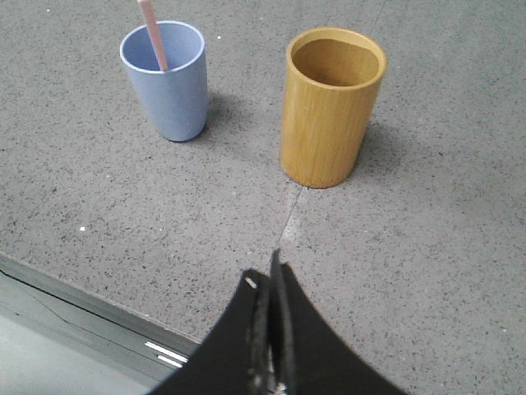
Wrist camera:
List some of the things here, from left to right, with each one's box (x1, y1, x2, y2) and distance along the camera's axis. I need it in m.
blue cup: [120, 21, 208, 142], 0.386 m
pink stick: [138, 0, 168, 71], 0.323 m
yellow cup: [280, 27, 387, 188], 0.387 m

